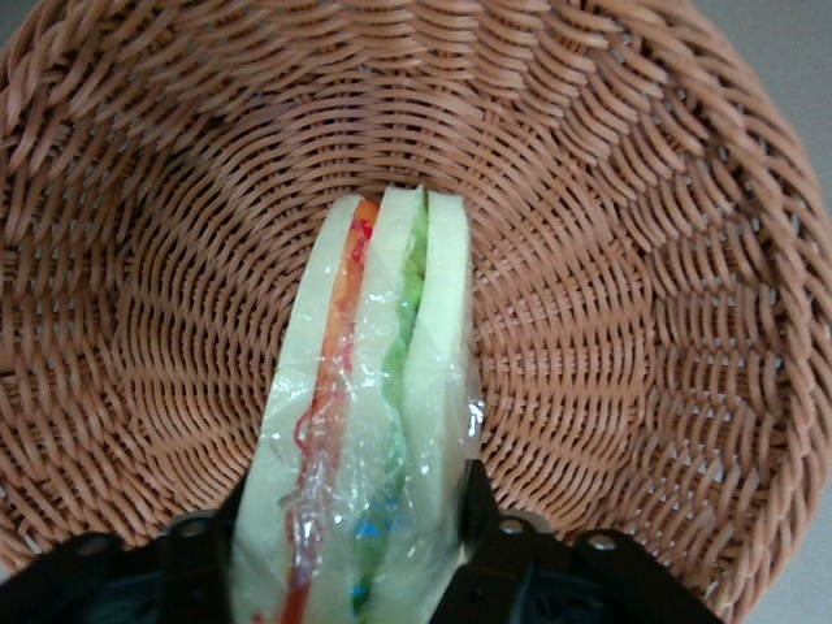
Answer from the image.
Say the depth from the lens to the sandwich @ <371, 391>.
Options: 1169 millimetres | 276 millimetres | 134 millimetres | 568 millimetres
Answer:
134 millimetres
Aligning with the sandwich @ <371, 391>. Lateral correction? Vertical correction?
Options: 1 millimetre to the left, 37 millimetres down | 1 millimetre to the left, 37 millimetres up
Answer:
1 millimetre to the left, 37 millimetres up
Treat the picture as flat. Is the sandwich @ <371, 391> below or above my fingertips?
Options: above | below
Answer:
above
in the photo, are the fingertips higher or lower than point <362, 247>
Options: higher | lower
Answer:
lower
